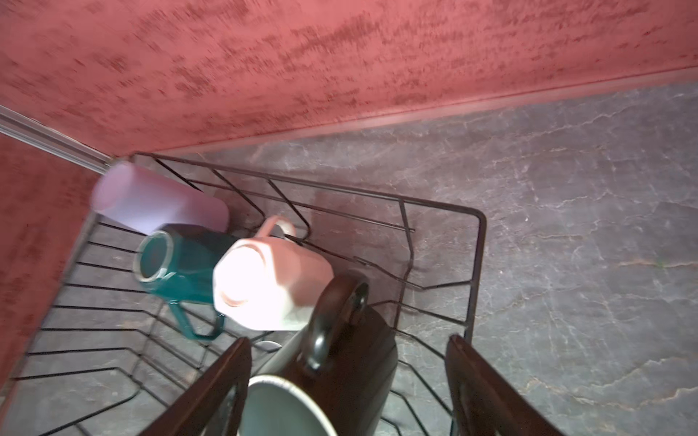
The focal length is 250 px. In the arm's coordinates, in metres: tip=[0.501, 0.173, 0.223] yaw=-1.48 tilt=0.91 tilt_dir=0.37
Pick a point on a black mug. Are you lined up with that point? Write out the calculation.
Black mug: pixel (347, 362)
Where the gripper would land if it went straight down: (389, 336)
Gap right in the image ≈ -0.019 m
Gap up in the image ≈ -0.011 m
Image right, in the arm's axes = (cos(yaw), sin(yaw)) = (cos(-1.48), sin(-1.48)) = (0.091, -0.996)
Image up, in the arm's axes = (-sin(yaw), cos(yaw)) = (0.996, 0.091)
Move = gap right × image right + gap up × image up = -0.019 × (0.091, -0.996) + (-0.011) × (0.996, 0.091) = (-0.013, 0.018) m
Target = tip + move = (0.501, 0.173) + (-0.013, 0.018) = (0.488, 0.191) m
Length of the move = √((-0.013)² + 0.018²) = 0.022 m
Lined up (within 0.02 m)? 0.022 ≥ 0.02, so no
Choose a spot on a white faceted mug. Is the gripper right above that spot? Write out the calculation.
White faceted mug: pixel (264, 287)
Where the gripper would land if it went straight down: (389, 336)
Gap right in the image ≈ -0.085 m
Gap up in the image ≈ 0.034 m
Image right, in the arm's axes = (cos(yaw), sin(yaw)) = (cos(-1.48), sin(-1.48)) = (0.091, -0.996)
Image up, in the arm's axes = (-sin(yaw), cos(yaw)) = (0.996, 0.091)
Move = gap right × image right + gap up × image up = -0.085 × (0.091, -0.996) + 0.034 × (0.996, 0.091) = (0.026, 0.088) m
Target = tip + move = (0.501, 0.173) + (0.026, 0.088) = (0.527, 0.261) m
Length of the move = √(0.026² + 0.088²) = 0.092 m
Lined up (within 0.02 m)? 0.092 ≥ 0.02, so no
